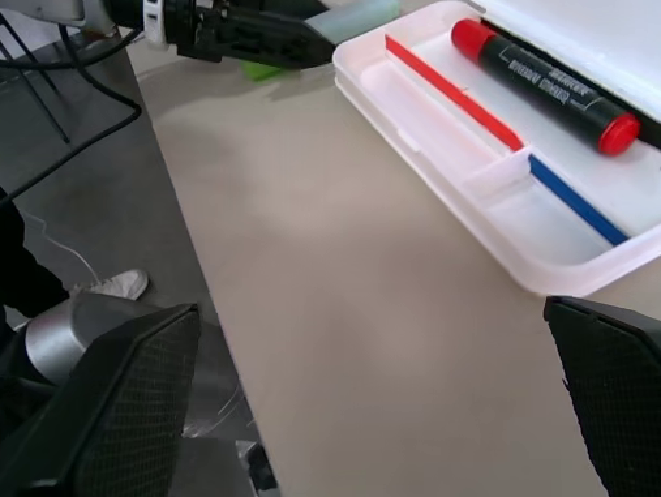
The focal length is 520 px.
Estimate how far from the lens the marker located at [545, 85] is.
Options: 12.4 centimetres | 3.3 centimetres | 24.0 centimetres | 6.4 centimetres
Answer: 24.0 centimetres
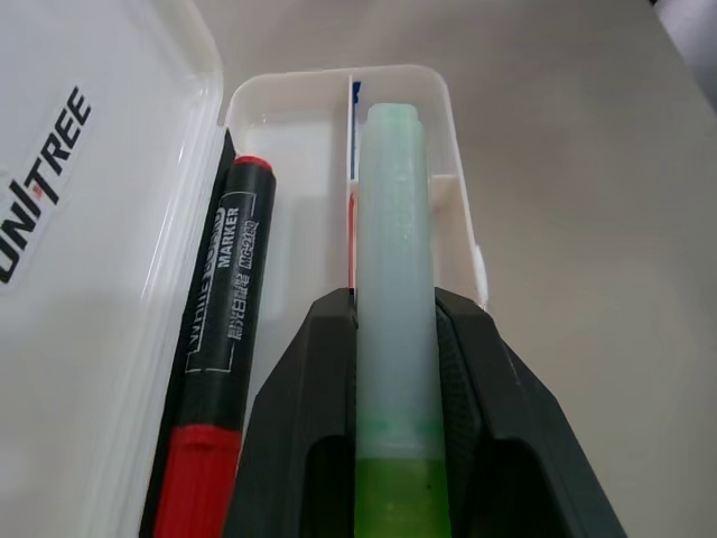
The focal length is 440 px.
Estimate how far from the lens the pale green highlighter located at [393, 258] is.
Options: 8.7 centimetres | 4.2 centimetres
Answer: 8.7 centimetres
